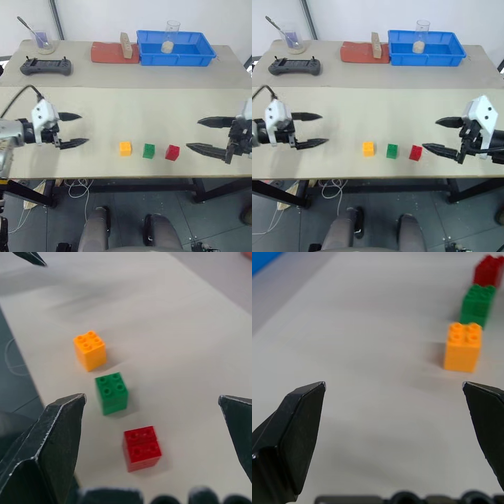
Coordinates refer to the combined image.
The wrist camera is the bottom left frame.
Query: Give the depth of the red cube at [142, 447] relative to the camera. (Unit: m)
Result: About 0.197m
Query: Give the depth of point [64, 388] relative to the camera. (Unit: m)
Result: About 0.265m
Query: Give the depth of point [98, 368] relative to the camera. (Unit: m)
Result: About 0.285m
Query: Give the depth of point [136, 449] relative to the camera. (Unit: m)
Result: About 0.196m
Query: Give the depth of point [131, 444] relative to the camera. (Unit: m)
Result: About 0.198m
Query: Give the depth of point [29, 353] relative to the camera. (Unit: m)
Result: About 0.297m
